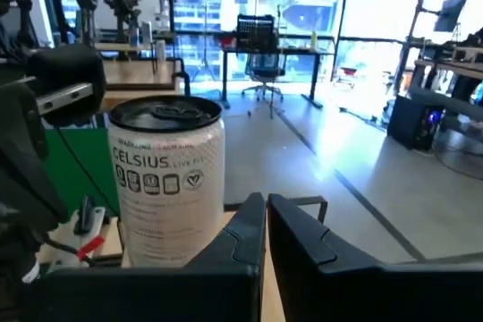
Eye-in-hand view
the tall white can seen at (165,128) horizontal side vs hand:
left
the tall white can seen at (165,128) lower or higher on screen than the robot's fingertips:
higher
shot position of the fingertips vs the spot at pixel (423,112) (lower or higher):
lower
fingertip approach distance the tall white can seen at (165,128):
0.03 m
